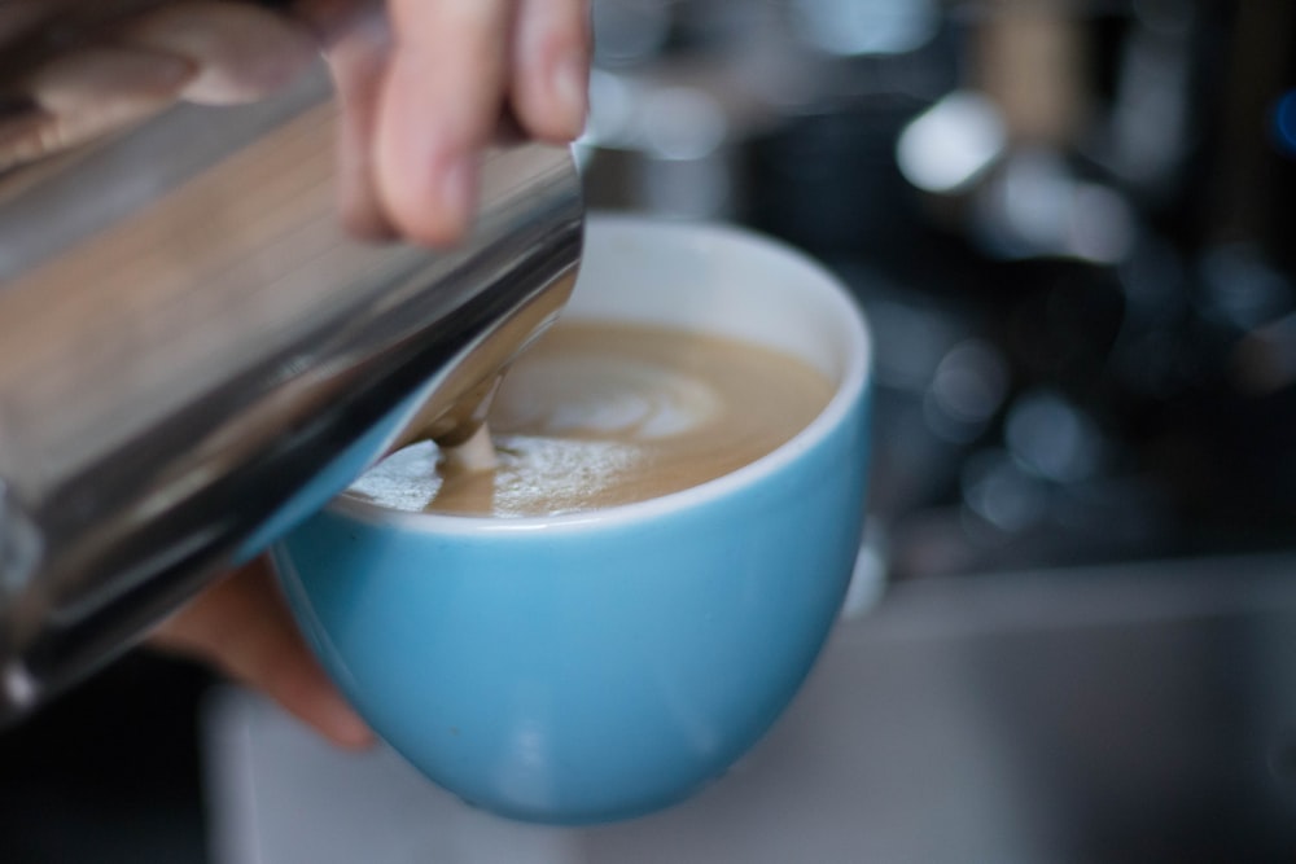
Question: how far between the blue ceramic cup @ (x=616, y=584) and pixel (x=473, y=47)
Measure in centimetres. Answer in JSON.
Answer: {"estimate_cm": 9.0}

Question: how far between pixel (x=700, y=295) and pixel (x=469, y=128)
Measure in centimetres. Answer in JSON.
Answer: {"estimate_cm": 14.1}

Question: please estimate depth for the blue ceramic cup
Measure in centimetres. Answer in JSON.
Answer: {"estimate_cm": 35.1}

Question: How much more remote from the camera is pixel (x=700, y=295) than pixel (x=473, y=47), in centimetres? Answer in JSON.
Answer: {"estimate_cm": 13.4}

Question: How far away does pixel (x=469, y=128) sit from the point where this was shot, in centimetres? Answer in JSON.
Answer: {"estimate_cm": 32.5}

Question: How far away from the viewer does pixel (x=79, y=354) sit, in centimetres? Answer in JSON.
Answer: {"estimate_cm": 28.9}

